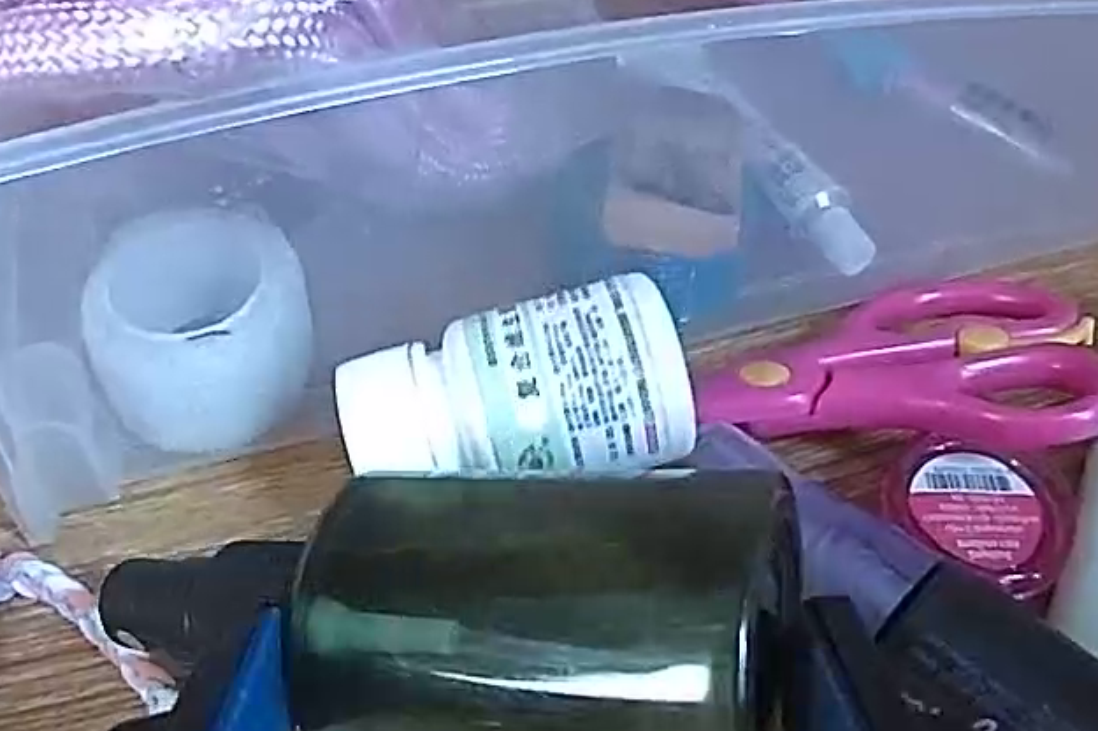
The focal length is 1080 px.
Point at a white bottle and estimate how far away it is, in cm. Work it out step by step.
Location: (557, 383)
Edge pixels: (345, 440), (684, 360)
Size in pixels = √((684 − 345)² + (440 − 360)²) = 348 px
True size ≈ 5.0 cm
Distance from the camera = focal length × true size ÷ size in pixels = 1080 × 5.0 ÷ 348 = 15.5 cm
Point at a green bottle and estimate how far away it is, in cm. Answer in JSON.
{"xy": [557, 645], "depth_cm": 10.9}
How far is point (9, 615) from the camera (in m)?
0.159
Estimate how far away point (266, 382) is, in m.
0.171
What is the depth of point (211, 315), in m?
0.154
